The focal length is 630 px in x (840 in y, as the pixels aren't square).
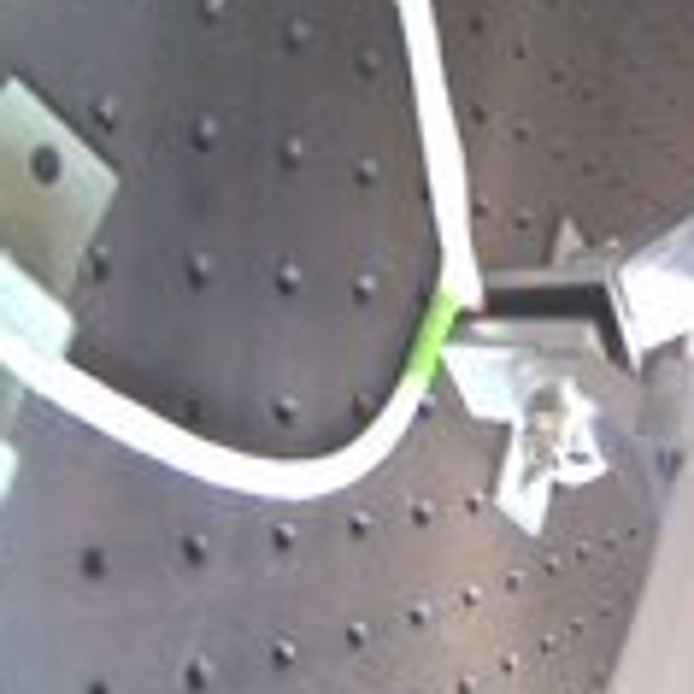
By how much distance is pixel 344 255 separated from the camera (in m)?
0.166

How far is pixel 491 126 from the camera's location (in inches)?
8.06

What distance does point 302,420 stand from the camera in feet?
0.521

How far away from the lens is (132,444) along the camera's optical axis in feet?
0.429

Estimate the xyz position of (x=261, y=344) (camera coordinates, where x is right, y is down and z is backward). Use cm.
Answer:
(-2.1, -0.1, -15.1)

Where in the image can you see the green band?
(426, 344)

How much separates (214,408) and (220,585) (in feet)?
0.105

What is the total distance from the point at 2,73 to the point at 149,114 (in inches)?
1.33

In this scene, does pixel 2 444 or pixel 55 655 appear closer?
pixel 2 444

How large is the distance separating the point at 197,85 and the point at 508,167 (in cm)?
11.6

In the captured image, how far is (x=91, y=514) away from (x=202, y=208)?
0.189 ft

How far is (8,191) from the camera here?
112mm

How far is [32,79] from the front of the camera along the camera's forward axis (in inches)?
4.57

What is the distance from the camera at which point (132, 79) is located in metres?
0.130

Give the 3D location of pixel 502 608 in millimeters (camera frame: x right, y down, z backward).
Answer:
(56, 70, -211)

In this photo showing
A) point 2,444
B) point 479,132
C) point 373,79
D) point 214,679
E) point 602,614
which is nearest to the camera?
point 2,444

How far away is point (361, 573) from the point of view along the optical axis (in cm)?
17.1

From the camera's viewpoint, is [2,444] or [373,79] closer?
[2,444]
